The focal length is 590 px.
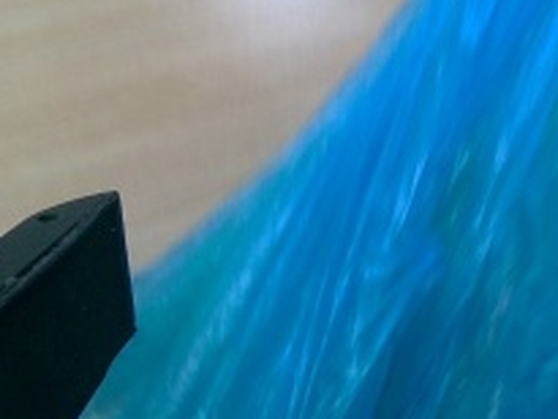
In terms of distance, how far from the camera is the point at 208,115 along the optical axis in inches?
5.97

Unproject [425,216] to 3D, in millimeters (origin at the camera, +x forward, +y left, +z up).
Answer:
(115, -29, -1)

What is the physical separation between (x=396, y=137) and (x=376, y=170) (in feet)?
0.038

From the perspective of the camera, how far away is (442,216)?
4.51 inches

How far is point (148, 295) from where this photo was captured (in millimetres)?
112

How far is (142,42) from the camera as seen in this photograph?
0.541 ft

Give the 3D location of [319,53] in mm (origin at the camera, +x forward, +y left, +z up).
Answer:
(158, -11, 42)

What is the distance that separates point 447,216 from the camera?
0.114 metres

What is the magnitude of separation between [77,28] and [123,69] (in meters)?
0.021

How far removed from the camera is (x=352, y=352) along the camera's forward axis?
0.100 m

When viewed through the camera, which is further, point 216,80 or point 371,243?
point 216,80

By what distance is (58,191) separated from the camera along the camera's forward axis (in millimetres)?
145

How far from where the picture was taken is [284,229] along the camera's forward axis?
0.393 feet

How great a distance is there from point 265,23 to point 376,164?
0.061 meters

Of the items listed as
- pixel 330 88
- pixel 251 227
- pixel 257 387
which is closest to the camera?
pixel 257 387

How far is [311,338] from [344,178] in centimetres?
3.9

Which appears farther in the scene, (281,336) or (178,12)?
(178,12)
